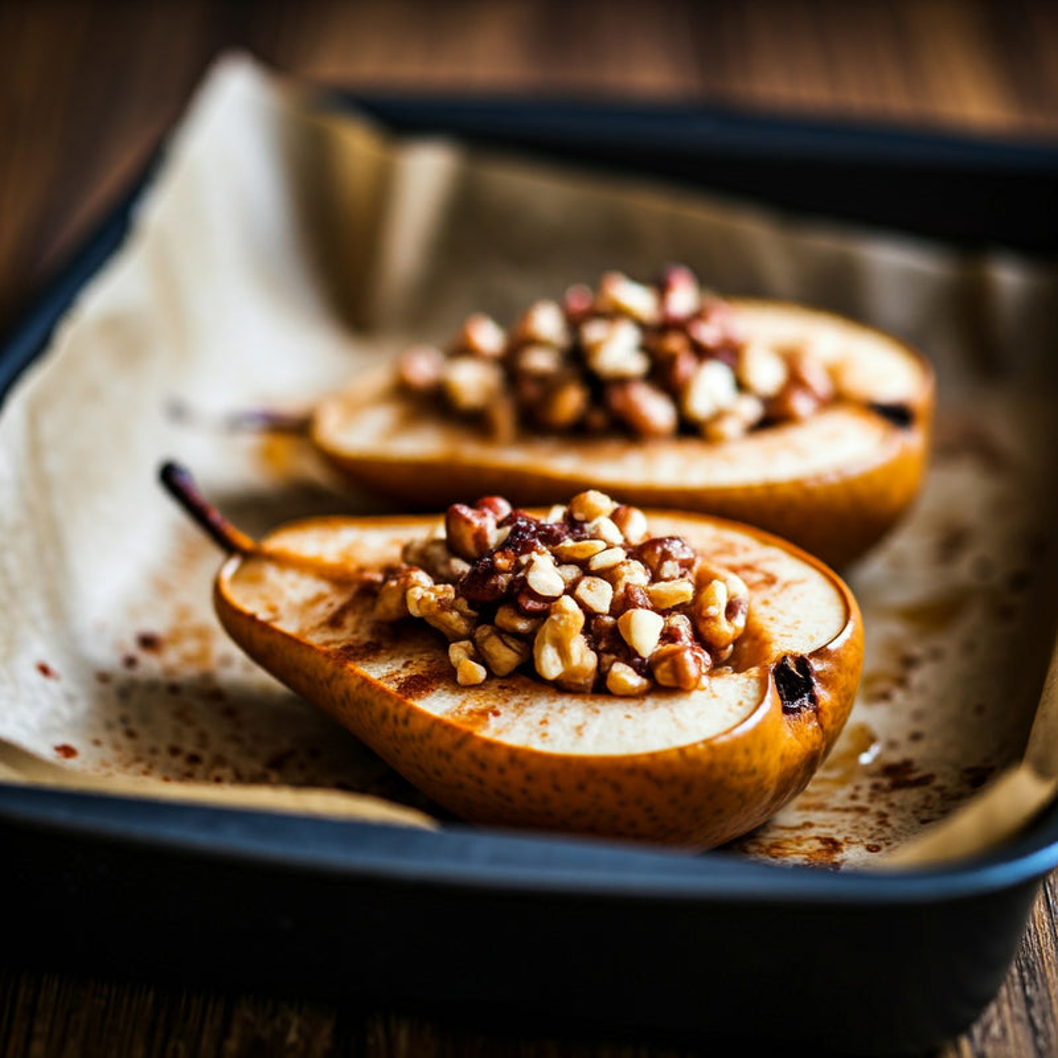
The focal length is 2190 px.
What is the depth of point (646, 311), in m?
0.369
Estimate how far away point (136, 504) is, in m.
0.390
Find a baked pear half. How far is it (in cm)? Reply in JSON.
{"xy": [554, 698], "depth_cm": 29.8}
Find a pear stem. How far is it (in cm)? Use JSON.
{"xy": [204, 511], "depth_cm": 34.3}
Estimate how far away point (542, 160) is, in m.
0.450
